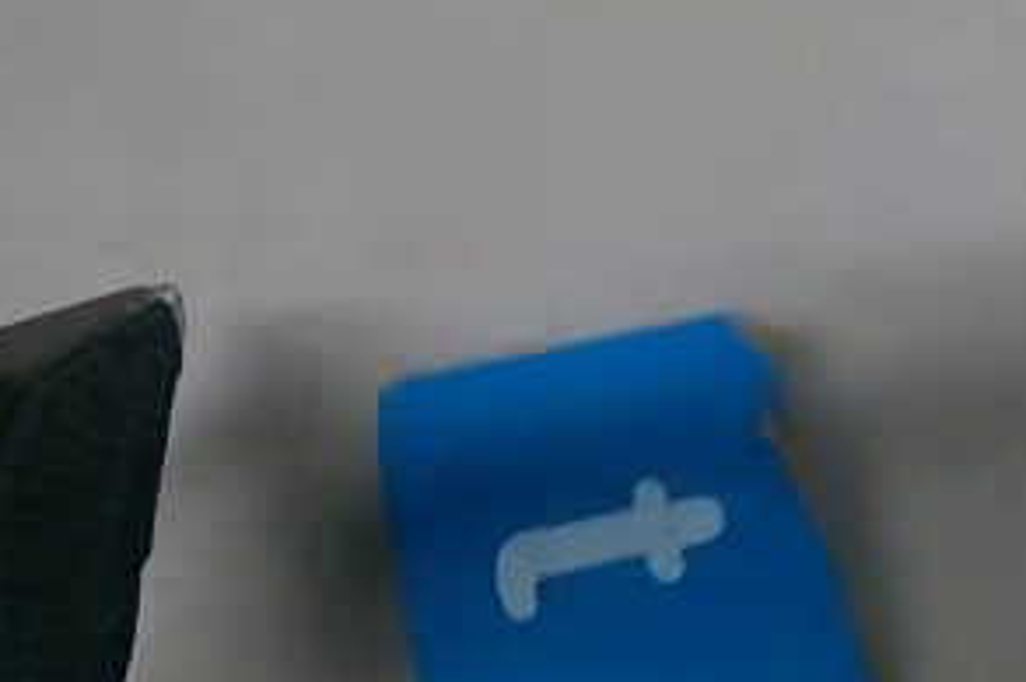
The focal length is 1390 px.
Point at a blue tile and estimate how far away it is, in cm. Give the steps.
Pixel: (621, 589)
Edges: (403, 597), (807, 514)
Apparent size = sqrt((807 - 403)**2 + (597 - 514)**2) = 412 px
Real size ~ 2.9 cm
Depth = focal length * real size / apparent size = 1390 * 2.9 / 412 = 9.8 cm
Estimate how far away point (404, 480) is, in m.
0.101
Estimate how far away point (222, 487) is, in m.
0.107
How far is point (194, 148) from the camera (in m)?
0.118
